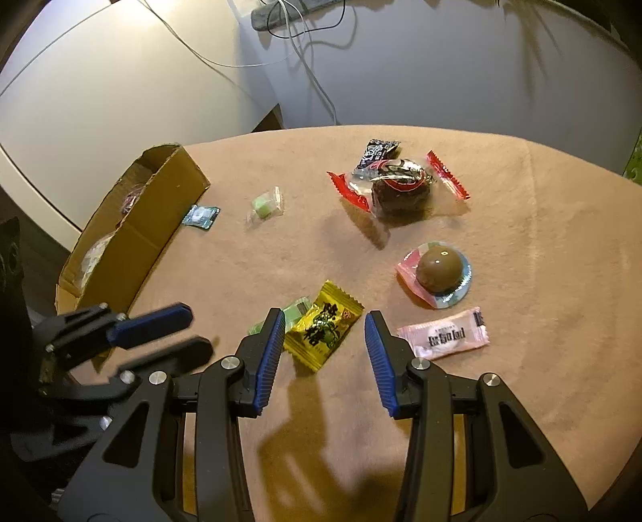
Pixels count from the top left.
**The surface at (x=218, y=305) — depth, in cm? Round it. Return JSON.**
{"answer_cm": 17}

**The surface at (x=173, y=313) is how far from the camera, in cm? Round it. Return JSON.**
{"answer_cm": 12}

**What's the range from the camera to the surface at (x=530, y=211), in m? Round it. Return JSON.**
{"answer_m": 0.13}

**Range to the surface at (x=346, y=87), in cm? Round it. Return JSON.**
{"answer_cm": 54}

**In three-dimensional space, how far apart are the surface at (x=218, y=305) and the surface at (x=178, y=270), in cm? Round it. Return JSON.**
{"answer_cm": 7}

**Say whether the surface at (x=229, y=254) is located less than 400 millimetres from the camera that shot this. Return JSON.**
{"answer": true}

